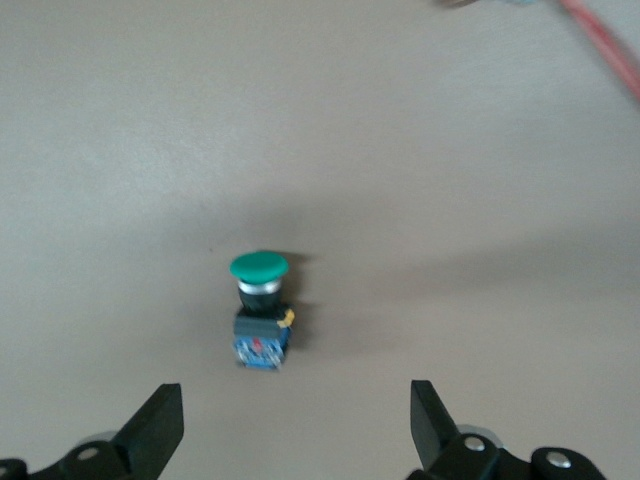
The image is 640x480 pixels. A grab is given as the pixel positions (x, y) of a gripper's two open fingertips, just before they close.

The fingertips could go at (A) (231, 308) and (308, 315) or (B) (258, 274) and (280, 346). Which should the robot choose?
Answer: A

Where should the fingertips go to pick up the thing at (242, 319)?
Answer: [[231, 304], [308, 308]]

